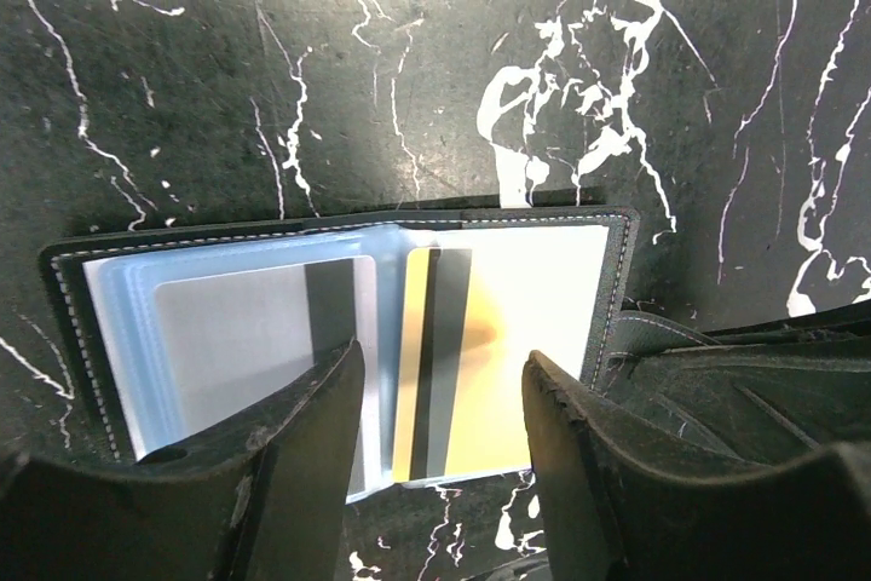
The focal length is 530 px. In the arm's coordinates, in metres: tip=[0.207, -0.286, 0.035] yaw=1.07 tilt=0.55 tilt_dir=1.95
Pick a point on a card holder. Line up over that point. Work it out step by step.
Card holder: pixel (159, 293)
Going straight down, the gripper lands at: (427, 342)
Error right in the image ≈ -0.067 m
Error up in the image ≈ 0.027 m
Image right, in the arm's axes = (cos(yaw), sin(yaw)) = (cos(1.07), sin(1.07)) = (0.480, 0.877)
Image up, in the arm's axes = (-sin(yaw), cos(yaw)) = (-0.877, 0.480)
Move = error right × image right + error up × image up = -0.067 × (0.480, 0.877) + 0.027 × (-0.877, 0.480) = (-0.056, -0.046) m
New position = tip + move = (0.207, -0.286) + (-0.056, -0.046) = (0.151, -0.332) m
Length of the move = √((-0.056)² + (-0.046)²) = 0.072 m
Lined up before moving (within 0.02 m)? 0.072 ≥ 0.02, so no
